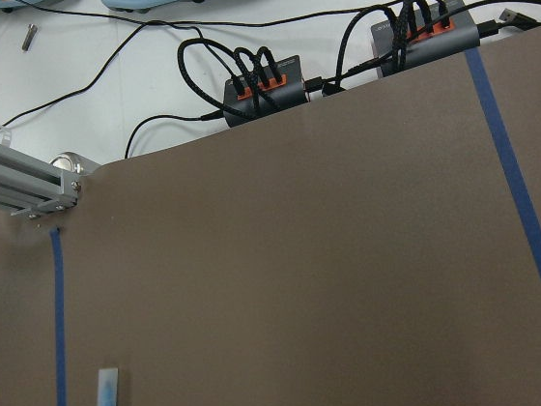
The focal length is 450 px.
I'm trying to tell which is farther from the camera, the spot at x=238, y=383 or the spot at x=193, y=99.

spot at x=193, y=99

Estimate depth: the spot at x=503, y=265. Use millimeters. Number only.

307

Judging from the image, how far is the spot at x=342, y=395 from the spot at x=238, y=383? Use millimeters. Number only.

81

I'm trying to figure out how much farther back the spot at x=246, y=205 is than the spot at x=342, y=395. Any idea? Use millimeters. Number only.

59

